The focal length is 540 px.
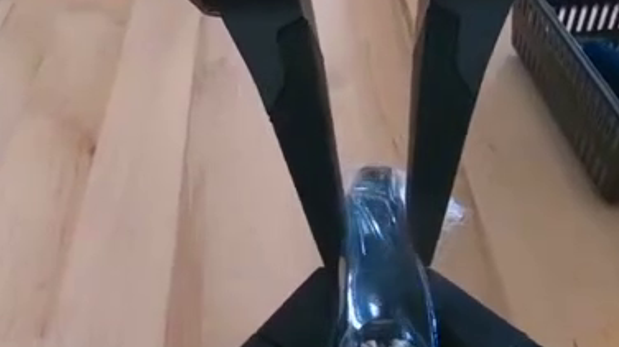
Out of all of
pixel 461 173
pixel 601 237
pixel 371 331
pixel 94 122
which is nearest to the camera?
pixel 371 331

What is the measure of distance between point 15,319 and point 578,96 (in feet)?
0.855

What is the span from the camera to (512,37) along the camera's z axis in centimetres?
31.4

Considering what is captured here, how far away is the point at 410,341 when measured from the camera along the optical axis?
0.251ft

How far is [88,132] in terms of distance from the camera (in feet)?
0.943

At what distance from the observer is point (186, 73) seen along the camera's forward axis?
1.045 feet

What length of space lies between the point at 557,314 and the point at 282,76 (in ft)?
0.541

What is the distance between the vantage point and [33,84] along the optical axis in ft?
1.034

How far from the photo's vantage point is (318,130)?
0.108 meters

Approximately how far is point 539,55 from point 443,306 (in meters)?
0.234

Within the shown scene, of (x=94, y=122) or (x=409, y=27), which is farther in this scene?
(x=409, y=27)

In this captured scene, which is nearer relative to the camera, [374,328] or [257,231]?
[374,328]

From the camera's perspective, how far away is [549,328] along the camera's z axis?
0.205 meters

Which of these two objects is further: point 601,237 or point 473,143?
point 473,143

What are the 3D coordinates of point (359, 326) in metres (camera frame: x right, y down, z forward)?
(0.008, 0.023, 0.079)

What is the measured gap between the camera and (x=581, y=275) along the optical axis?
22.0 cm

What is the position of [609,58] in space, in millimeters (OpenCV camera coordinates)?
(170, -65, 296)

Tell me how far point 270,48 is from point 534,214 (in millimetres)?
181

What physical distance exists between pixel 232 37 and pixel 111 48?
0.847 feet

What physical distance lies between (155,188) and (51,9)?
0.615 ft

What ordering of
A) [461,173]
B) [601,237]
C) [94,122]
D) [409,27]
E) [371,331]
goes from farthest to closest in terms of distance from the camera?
1. [409,27]
2. [94,122]
3. [461,173]
4. [601,237]
5. [371,331]

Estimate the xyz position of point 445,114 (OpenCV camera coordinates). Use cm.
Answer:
(2.7, -1.2, 10.5)

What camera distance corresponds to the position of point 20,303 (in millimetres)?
220
